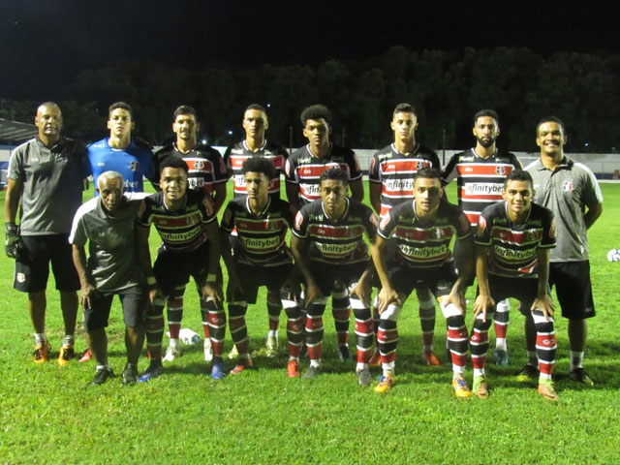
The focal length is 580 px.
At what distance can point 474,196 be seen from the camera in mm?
5125

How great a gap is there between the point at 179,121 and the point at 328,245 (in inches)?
70.5

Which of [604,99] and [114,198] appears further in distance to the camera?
[604,99]

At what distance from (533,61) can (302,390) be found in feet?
210

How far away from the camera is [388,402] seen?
13.8 ft

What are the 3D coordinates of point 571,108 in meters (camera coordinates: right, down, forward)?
(25.63, -12.22, 57.09)

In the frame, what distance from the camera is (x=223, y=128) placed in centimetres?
6341

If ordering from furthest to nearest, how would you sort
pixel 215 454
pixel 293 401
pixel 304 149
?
1. pixel 304 149
2. pixel 293 401
3. pixel 215 454

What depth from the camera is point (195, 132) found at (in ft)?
17.6

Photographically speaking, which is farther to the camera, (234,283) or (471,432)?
(234,283)

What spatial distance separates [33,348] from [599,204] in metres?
5.20

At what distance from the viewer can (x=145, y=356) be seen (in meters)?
5.27

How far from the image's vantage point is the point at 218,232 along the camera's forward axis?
16.0 feet

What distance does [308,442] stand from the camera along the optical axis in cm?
357

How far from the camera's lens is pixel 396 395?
14.1 ft

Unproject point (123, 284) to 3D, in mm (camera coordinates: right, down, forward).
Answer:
(-1475, 410, 4602)

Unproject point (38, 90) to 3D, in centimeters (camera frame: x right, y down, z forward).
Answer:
(-2996, -1565, 6412)

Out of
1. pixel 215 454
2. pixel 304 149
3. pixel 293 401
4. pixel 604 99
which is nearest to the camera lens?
pixel 215 454

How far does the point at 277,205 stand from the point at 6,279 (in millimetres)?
5738

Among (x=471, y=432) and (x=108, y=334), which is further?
(x=108, y=334)

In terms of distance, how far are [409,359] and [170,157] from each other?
8.93 feet

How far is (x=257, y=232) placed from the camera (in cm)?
491

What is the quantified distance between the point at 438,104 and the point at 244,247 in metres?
60.6
